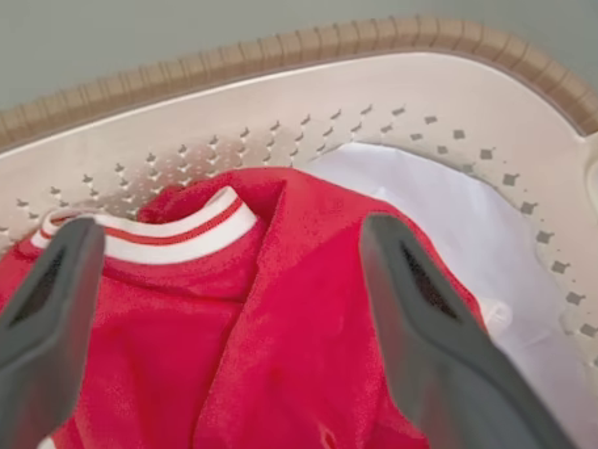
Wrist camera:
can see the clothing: yes
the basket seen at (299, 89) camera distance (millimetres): 223
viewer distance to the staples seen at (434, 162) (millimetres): not in the image
